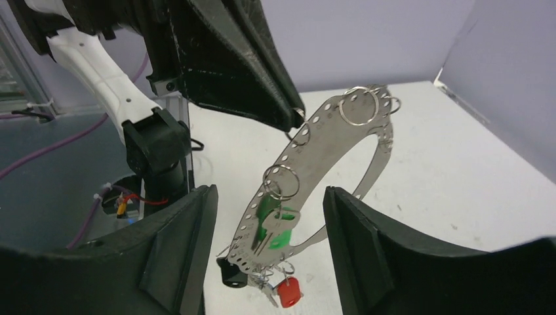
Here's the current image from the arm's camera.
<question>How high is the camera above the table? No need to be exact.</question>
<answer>The camera is at 40 centimetres.</answer>
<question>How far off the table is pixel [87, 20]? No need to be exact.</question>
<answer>It's 31 centimetres up.</answer>
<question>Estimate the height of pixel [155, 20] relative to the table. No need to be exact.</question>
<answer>It's 34 centimetres up.</answer>
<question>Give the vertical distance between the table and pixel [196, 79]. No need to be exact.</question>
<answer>Its height is 31 centimetres.</answer>
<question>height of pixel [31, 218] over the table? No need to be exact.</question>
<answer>Its height is 0 centimetres.</answer>
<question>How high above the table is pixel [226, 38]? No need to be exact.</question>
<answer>It's 34 centimetres up.</answer>
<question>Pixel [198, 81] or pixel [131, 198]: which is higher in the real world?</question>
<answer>Pixel [198, 81] is higher.</answer>
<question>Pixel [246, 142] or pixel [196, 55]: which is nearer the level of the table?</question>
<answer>Pixel [246, 142] is lower.</answer>
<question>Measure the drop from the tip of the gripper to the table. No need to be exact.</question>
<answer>I'd estimate 28 centimetres.</answer>
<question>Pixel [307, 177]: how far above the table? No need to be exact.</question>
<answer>It's 27 centimetres up.</answer>
